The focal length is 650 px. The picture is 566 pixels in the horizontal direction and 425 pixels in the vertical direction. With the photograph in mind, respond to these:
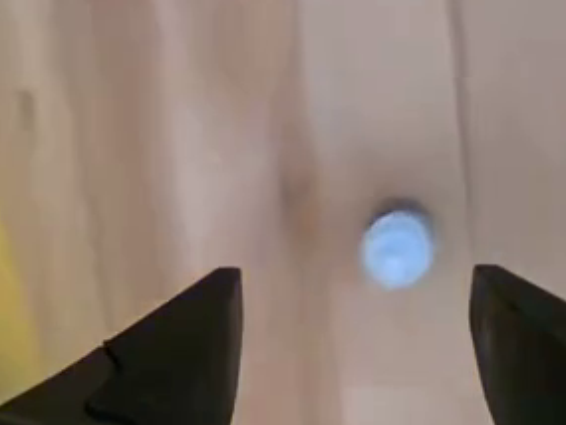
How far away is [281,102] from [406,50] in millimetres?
40

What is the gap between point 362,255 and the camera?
19.4 centimetres

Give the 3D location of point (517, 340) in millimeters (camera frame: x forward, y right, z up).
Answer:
(86, 31, -17)

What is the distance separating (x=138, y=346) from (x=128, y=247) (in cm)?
13.8

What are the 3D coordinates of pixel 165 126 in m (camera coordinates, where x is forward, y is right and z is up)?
(0.201, -0.036, 0.027)

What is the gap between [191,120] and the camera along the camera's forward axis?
0.20m

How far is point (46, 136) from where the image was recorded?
0.691 ft

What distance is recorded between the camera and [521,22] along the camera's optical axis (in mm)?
174

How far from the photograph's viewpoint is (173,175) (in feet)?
0.67

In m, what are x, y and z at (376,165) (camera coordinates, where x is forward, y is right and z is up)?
(0.189, 0.028, 0.014)

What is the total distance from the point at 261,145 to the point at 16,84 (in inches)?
3.31

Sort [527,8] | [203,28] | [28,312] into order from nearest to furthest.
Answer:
[527,8], [203,28], [28,312]

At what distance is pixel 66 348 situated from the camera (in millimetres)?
221

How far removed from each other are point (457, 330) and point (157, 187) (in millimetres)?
102

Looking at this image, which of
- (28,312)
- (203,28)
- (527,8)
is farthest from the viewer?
(28,312)

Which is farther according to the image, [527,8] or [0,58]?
[0,58]

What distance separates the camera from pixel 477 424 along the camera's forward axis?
0.19m

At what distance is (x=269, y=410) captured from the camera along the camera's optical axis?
0.683 ft

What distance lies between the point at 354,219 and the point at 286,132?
0.109ft

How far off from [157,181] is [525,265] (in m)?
0.11

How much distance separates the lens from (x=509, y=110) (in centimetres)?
17.8

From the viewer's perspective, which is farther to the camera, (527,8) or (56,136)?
(56,136)

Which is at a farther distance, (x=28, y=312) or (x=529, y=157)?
(x=28, y=312)
